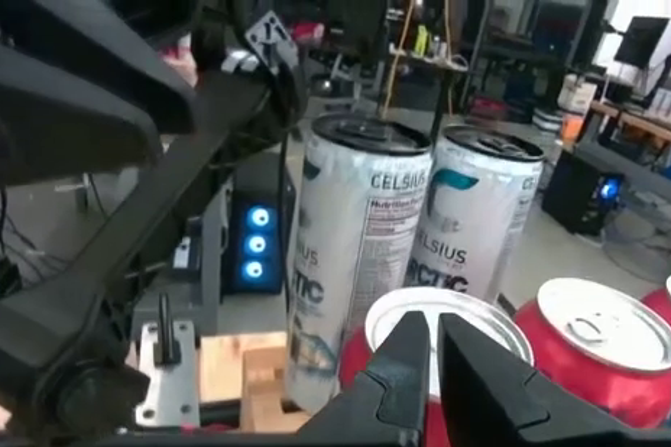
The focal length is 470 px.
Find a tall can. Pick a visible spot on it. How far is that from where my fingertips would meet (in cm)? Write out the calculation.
Where the fingertips would meet: pixel (443, 336), depth ≈ 10.9 cm
Tall can: pixel (366, 154), depth ≈ 18.8 cm
Forward = object depth - fingertip depth = 18.8 - 10.9 = 7.9 cm
Right of the fingertips ≈ -2.3 cm
Down from the fingertips ≈ -5.9 cm
Straight-line distance = sqrt(forward^2 + right^2 + down^2) = sqrt(7.9^2 + (-2.3)^2 + (-5.9)^2) = 10.1 cm
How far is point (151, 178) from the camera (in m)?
0.349
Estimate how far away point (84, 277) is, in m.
0.312
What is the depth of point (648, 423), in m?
0.161
